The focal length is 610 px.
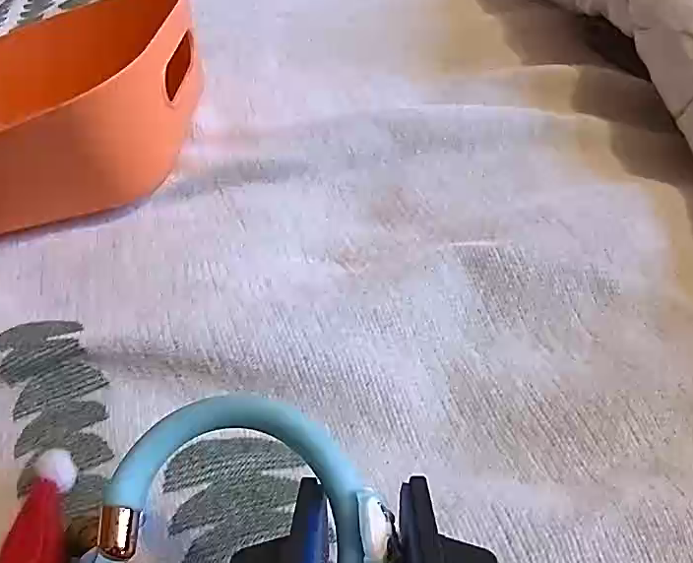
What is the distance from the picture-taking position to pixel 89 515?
0.568ft

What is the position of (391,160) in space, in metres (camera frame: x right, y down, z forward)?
(0.021, -0.058, 0.286)

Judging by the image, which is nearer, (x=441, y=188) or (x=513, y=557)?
(x=513, y=557)

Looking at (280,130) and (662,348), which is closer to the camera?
(662,348)

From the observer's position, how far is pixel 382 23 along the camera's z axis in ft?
1.356

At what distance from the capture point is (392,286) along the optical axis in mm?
227

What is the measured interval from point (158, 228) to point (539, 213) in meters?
0.168

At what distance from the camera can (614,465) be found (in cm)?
17.3

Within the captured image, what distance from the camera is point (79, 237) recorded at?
10.82 inches

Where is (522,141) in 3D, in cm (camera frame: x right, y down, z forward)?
(8.6, -7.1, 28.8)

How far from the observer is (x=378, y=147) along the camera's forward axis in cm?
29.1

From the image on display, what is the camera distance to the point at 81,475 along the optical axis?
0.186m

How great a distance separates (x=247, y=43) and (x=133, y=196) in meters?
0.181

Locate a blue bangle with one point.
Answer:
[254,432]

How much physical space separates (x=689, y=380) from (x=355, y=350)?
12.0 cm

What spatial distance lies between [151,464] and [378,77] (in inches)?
11.26

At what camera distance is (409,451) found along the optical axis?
0.187 metres

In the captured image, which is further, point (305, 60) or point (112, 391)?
point (305, 60)
